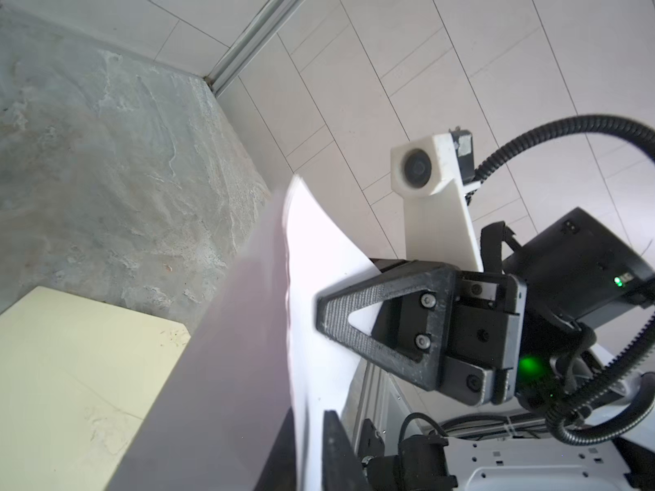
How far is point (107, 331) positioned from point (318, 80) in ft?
1.913

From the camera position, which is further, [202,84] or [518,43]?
[202,84]

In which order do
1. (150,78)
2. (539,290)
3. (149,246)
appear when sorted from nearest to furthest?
(539,290), (149,246), (150,78)

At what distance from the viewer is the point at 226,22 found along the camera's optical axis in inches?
21.56

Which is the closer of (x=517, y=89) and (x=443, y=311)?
(x=443, y=311)

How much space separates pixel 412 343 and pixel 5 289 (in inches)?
11.90

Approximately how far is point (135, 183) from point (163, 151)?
88mm

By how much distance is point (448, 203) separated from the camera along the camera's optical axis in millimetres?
171

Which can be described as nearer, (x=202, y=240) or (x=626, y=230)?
(x=202, y=240)

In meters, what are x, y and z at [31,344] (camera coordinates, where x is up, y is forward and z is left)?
(-0.071, 0.196, 0.229)

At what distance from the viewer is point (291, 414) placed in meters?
0.080

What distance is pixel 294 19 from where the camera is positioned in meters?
0.595

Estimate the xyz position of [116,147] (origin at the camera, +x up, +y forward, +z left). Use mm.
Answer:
(117, 342, 269)

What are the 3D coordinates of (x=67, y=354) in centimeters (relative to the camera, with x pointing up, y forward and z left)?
(-8.3, 21.1, 21.5)

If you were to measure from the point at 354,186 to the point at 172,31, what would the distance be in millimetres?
436

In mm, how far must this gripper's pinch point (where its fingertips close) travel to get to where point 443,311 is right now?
96

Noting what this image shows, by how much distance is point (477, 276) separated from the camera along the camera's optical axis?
0.161 metres

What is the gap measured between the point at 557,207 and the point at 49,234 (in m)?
0.789

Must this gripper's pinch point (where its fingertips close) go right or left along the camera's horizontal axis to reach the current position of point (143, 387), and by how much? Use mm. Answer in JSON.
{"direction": "left", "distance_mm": 168}

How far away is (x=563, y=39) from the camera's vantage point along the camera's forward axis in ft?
1.674

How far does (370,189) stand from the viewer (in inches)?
25.70

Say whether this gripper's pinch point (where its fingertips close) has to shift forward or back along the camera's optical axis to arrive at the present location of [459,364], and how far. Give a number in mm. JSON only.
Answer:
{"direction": "forward", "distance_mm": 56}

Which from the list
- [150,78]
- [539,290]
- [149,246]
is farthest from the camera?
[150,78]

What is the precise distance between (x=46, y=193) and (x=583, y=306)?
0.443m

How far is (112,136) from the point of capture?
1.126 feet

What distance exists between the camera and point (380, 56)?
0.579 metres

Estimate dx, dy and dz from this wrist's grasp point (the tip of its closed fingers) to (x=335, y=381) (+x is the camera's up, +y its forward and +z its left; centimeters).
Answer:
(-0.7, 4.1, -1.0)
